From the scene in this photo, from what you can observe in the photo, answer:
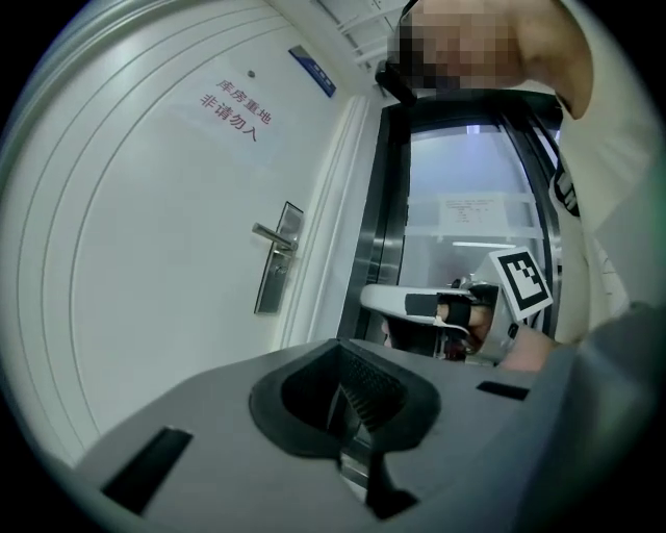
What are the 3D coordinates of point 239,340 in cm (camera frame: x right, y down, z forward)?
(-25.0, 19.9, 35.6)

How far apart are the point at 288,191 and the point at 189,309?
41.1 cm

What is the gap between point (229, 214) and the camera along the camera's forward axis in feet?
1.052

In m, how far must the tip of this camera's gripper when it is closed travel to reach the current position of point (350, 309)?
0.568

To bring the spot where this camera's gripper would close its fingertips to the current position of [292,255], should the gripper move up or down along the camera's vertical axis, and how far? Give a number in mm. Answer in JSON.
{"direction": "up", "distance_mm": 85}

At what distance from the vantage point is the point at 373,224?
0.725m

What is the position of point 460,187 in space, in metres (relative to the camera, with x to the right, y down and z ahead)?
(0.647, -0.401, 0.630)

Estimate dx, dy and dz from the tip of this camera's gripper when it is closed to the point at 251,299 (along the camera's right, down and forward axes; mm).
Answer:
(-228, 36, 274)

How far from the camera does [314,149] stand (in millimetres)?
502

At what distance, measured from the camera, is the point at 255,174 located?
0.355m

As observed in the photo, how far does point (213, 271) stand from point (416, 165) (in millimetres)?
1128

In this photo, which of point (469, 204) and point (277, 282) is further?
point (469, 204)

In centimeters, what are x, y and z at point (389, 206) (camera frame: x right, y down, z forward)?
(30.9, -33.2, 82.2)

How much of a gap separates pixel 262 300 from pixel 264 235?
0.588 feet

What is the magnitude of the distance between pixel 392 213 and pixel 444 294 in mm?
786

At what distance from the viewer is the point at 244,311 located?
367 millimetres

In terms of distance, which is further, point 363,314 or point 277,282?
point 363,314

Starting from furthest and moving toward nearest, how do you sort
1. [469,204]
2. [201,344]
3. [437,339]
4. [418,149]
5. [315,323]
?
[418,149] > [469,204] > [315,323] > [201,344] > [437,339]

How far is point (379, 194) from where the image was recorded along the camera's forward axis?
2.465 ft

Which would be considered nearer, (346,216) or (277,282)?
(277,282)

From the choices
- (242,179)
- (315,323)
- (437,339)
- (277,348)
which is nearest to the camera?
(437,339)

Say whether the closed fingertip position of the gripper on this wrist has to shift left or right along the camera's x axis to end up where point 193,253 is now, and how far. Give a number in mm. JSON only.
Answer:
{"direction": "left", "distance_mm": 308}

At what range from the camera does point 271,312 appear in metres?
0.429

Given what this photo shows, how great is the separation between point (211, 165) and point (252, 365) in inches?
16.42

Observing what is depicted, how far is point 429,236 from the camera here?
0.669 metres

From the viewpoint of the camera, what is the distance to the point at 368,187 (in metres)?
0.793

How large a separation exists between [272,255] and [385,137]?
1.053 meters
